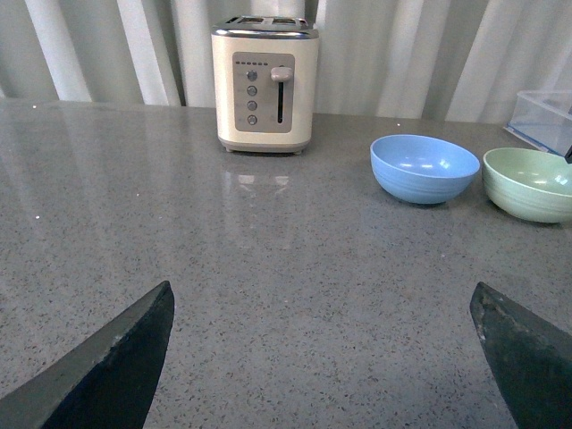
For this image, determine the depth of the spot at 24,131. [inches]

24.9 in or so.

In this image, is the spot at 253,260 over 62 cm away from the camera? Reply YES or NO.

NO

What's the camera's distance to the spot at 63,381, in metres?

Maybe 0.063 m.

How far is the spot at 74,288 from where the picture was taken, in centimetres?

It's about 31.0 cm away.

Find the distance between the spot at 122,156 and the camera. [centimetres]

It's roughly 55.3 cm from the lens.

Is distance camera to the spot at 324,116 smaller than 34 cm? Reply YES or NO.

NO

